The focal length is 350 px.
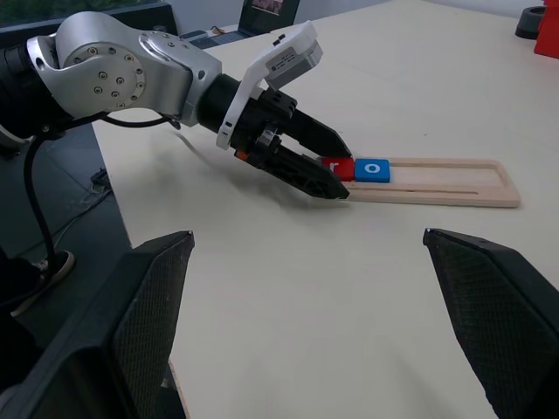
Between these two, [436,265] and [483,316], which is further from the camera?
[436,265]

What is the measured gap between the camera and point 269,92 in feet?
0.882

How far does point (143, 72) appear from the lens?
0.252 metres

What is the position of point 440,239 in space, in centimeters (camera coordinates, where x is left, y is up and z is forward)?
(-4.7, -0.9, 9.5)

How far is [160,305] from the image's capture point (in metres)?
0.075

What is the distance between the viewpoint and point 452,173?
301 millimetres

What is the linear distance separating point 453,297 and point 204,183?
0.849ft

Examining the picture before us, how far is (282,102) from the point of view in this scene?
27.1 centimetres

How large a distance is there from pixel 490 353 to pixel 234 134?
0.742ft

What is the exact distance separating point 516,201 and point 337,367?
198 millimetres

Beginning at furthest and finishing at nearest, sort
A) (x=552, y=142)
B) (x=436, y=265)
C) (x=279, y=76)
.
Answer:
(x=552, y=142) > (x=279, y=76) > (x=436, y=265)

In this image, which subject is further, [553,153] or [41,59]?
[553,153]

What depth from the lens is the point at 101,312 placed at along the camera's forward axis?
6.0 centimetres

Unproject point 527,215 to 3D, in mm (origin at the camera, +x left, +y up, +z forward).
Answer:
(-194, -5, 259)

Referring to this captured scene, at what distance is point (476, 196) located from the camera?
0.890 ft

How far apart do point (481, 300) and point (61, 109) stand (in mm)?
285

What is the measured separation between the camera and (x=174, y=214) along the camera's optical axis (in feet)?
0.953

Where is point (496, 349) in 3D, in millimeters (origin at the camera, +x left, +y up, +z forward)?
(-46, -29, 70)

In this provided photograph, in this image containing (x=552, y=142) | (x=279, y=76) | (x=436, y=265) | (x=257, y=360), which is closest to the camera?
(x=436, y=265)

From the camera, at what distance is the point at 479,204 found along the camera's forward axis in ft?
0.884

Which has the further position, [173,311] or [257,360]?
[257,360]

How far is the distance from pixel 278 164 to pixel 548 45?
47.6cm

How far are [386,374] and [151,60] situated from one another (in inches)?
10.02
